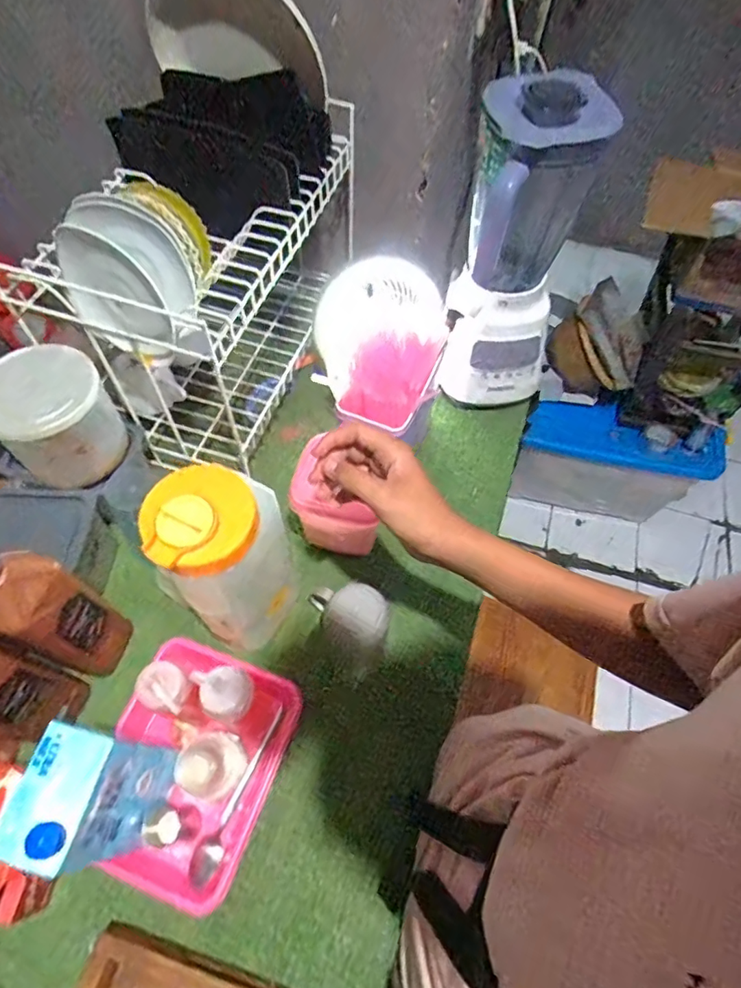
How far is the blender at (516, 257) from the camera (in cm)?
71.6
